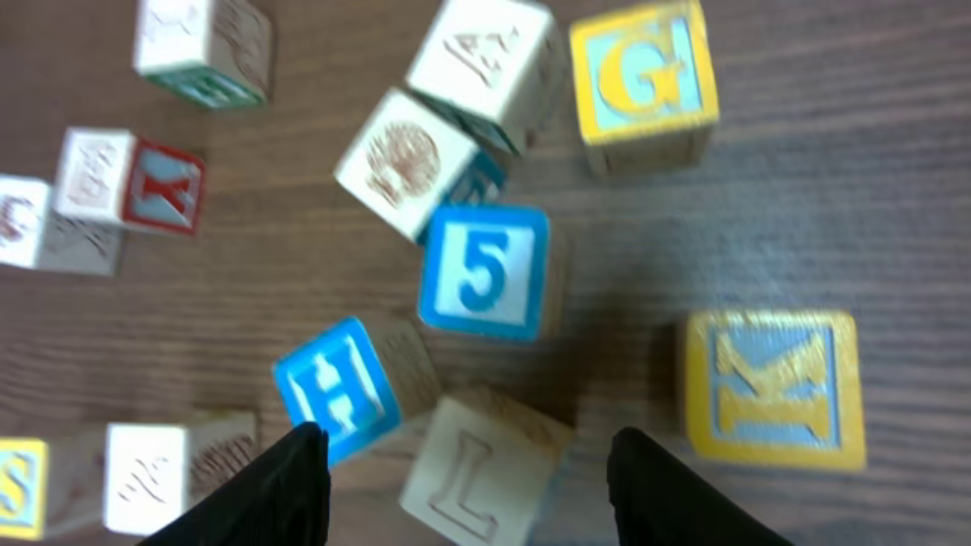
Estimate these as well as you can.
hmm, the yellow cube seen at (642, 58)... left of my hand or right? right
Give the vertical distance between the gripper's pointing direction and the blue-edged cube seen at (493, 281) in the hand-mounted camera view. up by 2.1 cm
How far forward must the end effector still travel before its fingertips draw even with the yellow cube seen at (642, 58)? 4.9 cm
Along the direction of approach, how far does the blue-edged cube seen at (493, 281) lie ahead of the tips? 3.1 cm
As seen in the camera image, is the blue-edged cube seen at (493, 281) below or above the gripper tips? above
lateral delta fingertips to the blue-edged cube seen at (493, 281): right by 0.3 cm
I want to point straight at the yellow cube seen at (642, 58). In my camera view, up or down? up
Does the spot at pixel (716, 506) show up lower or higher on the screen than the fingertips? lower
